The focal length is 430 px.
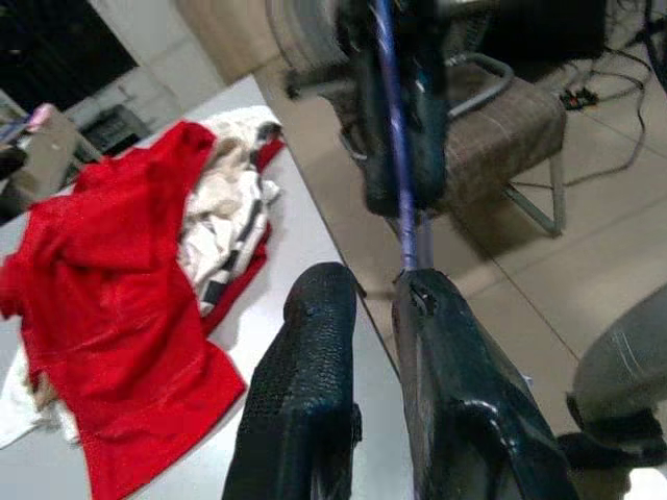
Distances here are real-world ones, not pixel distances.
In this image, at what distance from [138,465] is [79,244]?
21.5 cm

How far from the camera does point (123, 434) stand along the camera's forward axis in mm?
351

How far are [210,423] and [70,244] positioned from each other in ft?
0.748

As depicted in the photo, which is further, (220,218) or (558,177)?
(558,177)

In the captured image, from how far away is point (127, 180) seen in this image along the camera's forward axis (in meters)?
0.472

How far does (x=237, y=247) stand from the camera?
429 millimetres

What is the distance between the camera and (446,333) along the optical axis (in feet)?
0.223

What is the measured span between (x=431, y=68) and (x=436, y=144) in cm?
3.5

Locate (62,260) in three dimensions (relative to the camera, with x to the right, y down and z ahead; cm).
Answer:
(-26.4, 0.7, 40.8)

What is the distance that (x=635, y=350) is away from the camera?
45.7 centimetres

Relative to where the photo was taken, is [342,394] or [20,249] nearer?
[342,394]

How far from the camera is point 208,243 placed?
17.32 inches

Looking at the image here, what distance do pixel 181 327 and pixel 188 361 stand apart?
3.2cm

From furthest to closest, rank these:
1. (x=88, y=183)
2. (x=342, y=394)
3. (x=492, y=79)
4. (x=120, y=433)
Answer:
(x=492, y=79), (x=88, y=183), (x=120, y=433), (x=342, y=394)

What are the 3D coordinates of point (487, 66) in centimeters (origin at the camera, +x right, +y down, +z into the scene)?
(37.8, -46.8, 104.6)

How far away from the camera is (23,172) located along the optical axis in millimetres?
1157

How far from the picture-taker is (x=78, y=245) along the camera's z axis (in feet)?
1.350

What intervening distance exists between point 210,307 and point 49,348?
0.492 ft

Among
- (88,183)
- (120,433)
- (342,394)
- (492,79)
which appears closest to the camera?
(342,394)

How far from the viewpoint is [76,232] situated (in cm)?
41.9

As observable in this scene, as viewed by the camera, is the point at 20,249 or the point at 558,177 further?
the point at 558,177

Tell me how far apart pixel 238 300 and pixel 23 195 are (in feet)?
3.404

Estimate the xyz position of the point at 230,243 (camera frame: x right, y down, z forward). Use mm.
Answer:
(-107, -11, 434)
